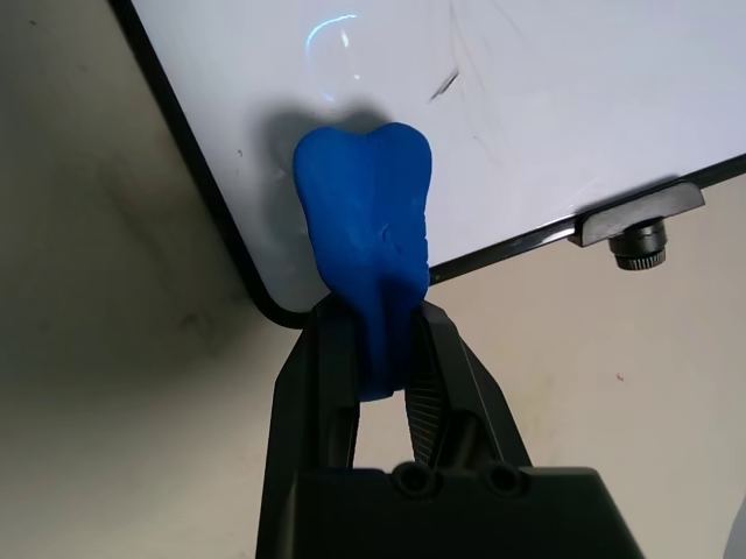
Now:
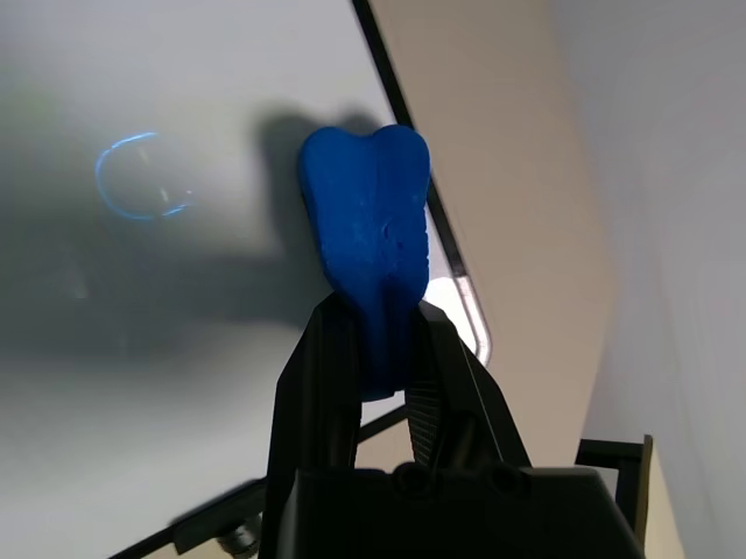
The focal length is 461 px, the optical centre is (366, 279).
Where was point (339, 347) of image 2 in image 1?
on the gripper
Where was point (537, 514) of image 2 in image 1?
on the gripper
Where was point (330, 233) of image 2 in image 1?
moved
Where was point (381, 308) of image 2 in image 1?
moved
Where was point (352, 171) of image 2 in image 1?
moved
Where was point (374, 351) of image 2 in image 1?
moved
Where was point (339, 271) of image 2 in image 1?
moved
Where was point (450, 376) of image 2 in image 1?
on the gripper
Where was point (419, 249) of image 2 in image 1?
moved
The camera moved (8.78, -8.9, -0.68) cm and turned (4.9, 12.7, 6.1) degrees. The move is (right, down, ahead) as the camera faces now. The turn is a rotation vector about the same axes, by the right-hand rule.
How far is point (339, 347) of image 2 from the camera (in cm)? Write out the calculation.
Same point in image 1: it moves with the camera, so can't triangulate
Estimated depth ~ 10.4 cm
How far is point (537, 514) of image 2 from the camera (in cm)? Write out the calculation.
Same point in image 1: it moves with the camera, so can't triangulate
Estimated depth ~ 6.5 cm
